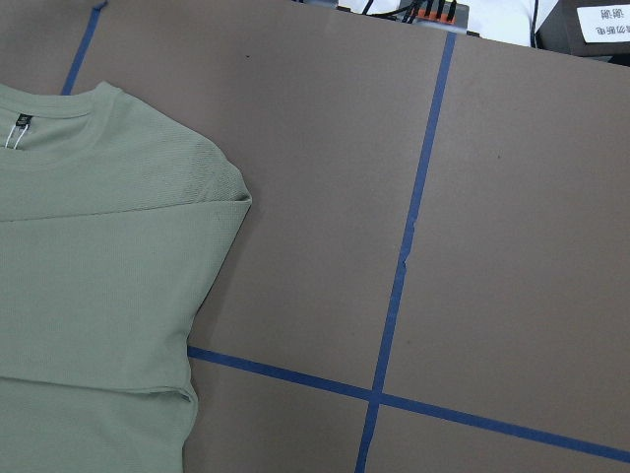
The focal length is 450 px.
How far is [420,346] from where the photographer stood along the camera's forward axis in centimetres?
44.0

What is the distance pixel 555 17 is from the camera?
1.883ft

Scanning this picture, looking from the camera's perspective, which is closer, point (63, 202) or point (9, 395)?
point (9, 395)

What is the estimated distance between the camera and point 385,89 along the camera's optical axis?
1.633 feet

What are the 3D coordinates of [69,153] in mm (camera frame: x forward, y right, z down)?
(488, -265, -88)

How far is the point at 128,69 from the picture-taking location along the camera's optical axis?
0.508 meters

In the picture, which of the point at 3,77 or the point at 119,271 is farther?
the point at 3,77

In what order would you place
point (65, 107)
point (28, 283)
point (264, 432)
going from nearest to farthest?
point (264, 432)
point (28, 283)
point (65, 107)

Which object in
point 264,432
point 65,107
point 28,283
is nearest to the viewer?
point 264,432

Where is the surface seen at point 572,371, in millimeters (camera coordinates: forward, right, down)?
(433, 244, 129)

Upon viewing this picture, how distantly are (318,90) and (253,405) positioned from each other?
333mm

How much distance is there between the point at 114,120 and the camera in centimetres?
49.5

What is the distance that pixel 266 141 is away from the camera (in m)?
0.488

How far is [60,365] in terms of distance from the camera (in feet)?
1.426

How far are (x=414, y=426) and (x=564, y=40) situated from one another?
0.485 m

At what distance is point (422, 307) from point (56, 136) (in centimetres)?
42.8

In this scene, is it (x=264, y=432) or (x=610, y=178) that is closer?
(x=264, y=432)

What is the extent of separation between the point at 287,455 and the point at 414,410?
125mm

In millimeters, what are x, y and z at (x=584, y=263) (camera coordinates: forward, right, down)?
(454, 267, 29)

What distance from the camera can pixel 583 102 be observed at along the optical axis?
490mm

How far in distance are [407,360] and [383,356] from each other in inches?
0.90

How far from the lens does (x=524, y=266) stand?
45.4 cm

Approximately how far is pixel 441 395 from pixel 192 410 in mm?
235
